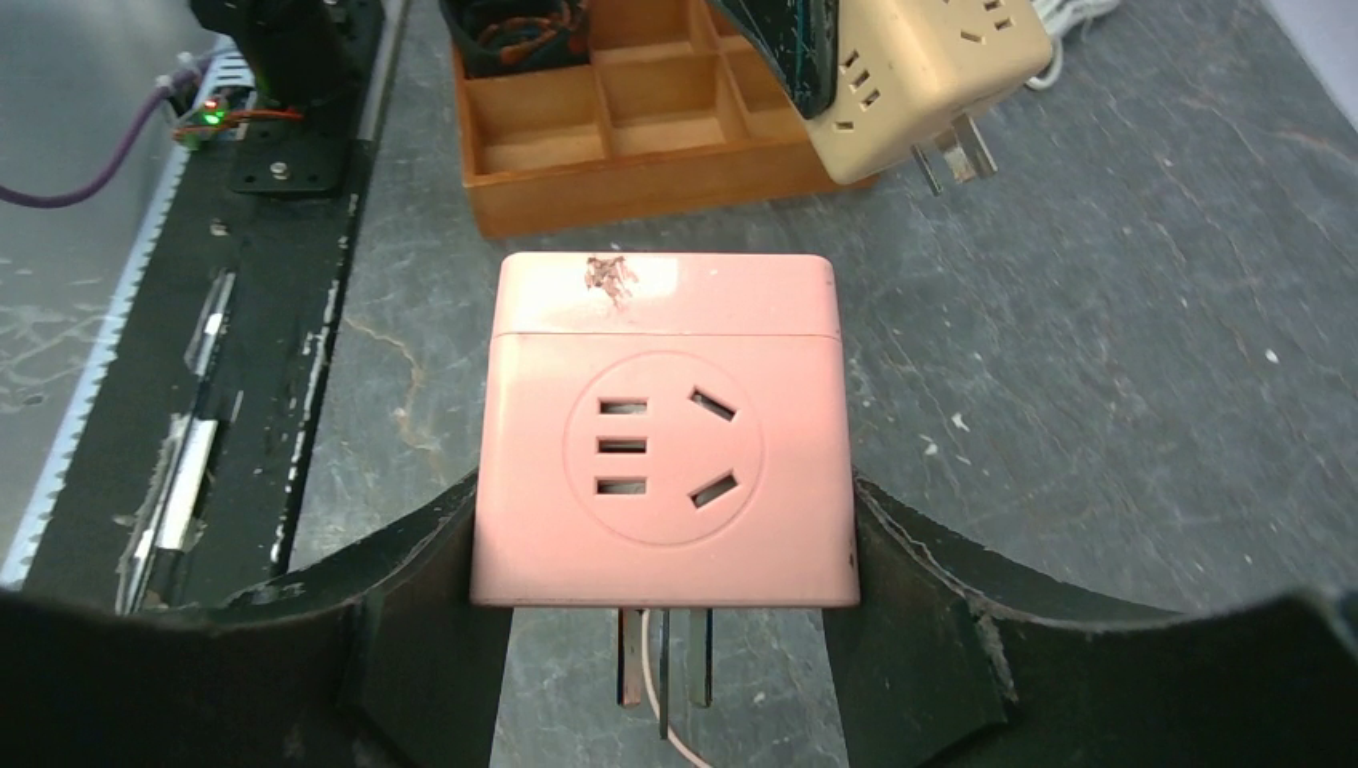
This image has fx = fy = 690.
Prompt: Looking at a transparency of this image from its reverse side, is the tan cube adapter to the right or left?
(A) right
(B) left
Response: (B) left

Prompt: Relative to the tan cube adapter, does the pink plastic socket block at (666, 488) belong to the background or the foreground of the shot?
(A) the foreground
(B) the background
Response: (A) the foreground

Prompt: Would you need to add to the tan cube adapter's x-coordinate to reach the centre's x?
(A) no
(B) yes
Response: (A) no

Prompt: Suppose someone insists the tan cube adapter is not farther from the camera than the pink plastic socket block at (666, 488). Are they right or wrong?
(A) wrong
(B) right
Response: (A) wrong

